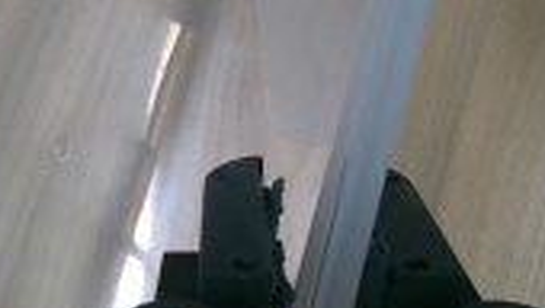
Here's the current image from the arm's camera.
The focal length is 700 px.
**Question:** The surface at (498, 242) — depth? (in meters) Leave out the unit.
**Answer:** 0.17

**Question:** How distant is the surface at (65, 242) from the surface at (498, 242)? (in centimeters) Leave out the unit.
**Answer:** 11

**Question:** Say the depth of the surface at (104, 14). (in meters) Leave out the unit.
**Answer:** 0.19

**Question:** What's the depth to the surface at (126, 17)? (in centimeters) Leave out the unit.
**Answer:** 19

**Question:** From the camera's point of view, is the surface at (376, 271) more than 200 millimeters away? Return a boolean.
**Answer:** false

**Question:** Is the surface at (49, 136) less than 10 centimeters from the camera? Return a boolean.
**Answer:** false

